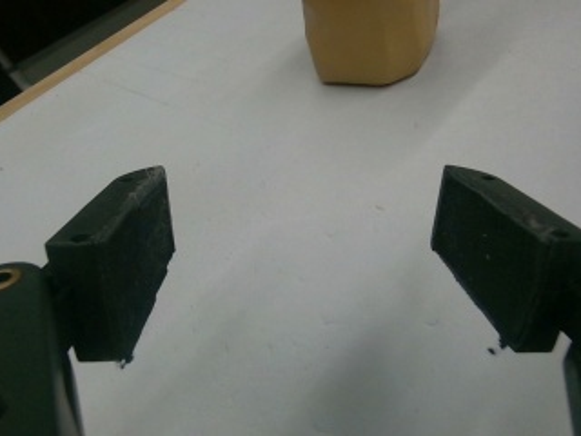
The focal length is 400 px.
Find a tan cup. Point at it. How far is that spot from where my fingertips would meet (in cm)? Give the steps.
Where the fingertips would meet: pixel (300, 201), depth ≈ 10.8 cm
Tan cup: pixel (369, 35), depth ≈ 20.5 cm
Ahead = object depth − fingertip depth = 20.5 − 10.8 = 9.7 cm
Right of the fingertips ≈ 4.0 cm
Down from the fingertips ≈ -9.1 cm
Total distance = √(ahead² + right² + down²) = √(9.7² + 4.0² + (-9.1)²) = 13.9 cm
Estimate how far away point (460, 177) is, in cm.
10.0
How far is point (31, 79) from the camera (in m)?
1.42
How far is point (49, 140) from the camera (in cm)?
29.6
